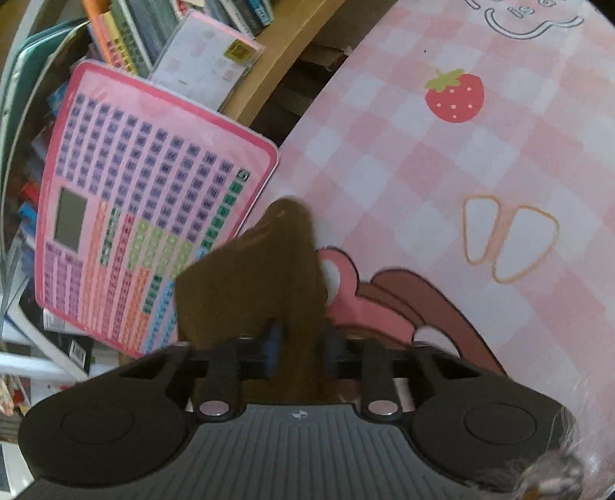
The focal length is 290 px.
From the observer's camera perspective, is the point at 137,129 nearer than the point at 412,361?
No

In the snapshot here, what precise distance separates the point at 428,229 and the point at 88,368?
492 millimetres

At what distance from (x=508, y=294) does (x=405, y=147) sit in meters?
0.10

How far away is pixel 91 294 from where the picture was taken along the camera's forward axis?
267 millimetres

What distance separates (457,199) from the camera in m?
0.12

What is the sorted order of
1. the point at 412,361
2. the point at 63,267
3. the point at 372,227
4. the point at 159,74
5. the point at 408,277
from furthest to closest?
the point at 63,267 → the point at 159,74 → the point at 372,227 → the point at 408,277 → the point at 412,361

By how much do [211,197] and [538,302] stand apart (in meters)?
0.24

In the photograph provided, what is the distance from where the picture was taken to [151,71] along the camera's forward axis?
0.616ft

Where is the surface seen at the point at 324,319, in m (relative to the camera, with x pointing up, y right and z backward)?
(-0.034, 0.014, -0.155)

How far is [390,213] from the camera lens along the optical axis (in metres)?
0.15

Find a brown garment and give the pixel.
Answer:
(250,285)

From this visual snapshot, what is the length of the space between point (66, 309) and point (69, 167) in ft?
0.62

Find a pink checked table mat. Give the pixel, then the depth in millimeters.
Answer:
(481, 161), 113 millimeters

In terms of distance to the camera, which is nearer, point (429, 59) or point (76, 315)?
point (429, 59)

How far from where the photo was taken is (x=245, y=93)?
8.49 inches

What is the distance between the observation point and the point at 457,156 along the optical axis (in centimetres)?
12.3

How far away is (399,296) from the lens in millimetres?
138

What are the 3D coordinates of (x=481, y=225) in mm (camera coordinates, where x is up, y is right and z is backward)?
(15, 83, -111)

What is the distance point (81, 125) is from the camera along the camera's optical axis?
0.18 metres
